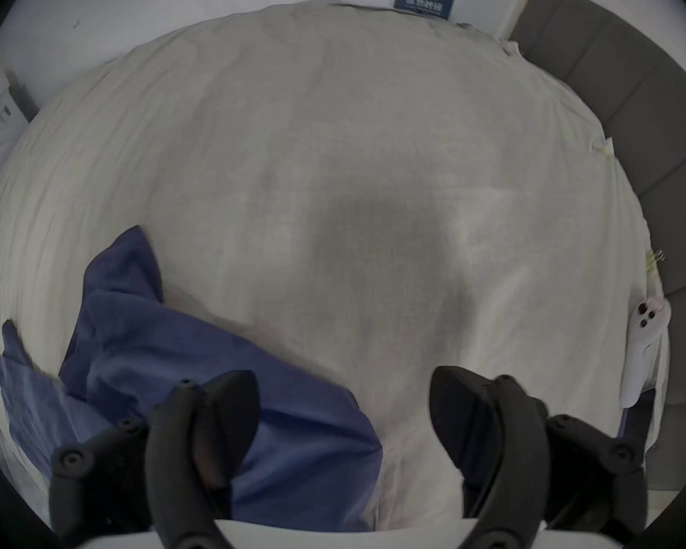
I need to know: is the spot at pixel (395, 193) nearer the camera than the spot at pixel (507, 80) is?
yes
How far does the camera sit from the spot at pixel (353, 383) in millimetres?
130 millimeters
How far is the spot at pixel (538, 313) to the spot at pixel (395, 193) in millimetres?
141 millimeters
